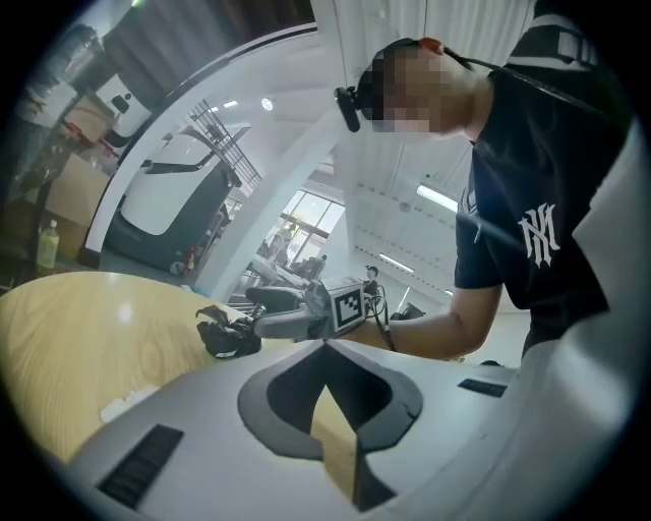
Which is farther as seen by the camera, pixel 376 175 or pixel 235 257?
pixel 376 175

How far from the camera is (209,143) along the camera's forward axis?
0.802m

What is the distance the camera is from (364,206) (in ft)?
11.010

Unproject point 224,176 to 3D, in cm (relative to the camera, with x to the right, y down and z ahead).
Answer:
(-84.6, -70.6, 104.3)

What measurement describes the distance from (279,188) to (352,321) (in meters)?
1.185

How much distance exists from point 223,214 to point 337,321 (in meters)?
1.752

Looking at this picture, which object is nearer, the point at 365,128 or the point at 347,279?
the point at 347,279

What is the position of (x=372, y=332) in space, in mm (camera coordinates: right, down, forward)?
(82, 127, 258)

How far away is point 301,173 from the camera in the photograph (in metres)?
1.242

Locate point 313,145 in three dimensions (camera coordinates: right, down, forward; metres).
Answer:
(-0.118, -1.053, 1.193)

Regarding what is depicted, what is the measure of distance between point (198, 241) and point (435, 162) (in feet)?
9.132

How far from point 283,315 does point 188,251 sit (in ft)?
4.503

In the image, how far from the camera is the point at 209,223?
1.116 metres

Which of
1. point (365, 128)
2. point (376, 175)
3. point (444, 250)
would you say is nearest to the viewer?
point (365, 128)

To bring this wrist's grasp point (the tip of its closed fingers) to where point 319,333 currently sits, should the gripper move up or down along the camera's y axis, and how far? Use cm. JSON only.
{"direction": "down", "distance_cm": 5.4}

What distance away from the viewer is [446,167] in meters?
1.525

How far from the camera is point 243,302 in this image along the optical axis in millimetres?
1566

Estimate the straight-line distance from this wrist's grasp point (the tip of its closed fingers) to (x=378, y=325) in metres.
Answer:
0.179

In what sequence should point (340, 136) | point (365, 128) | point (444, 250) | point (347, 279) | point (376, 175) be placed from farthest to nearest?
point (444, 250) → point (376, 175) → point (365, 128) → point (340, 136) → point (347, 279)

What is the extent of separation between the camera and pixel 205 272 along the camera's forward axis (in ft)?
3.394

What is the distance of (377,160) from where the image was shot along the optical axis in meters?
2.060

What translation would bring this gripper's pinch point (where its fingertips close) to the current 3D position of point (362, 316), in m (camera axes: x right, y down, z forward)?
(0.051, 0.038, 0.135)

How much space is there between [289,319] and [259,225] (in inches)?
43.47

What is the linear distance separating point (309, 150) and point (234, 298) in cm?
162.1

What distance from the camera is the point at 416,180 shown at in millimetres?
2008

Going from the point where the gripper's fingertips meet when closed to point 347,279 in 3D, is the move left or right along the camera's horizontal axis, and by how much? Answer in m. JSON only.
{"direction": "right", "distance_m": 0.028}

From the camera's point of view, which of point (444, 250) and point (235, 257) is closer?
point (235, 257)
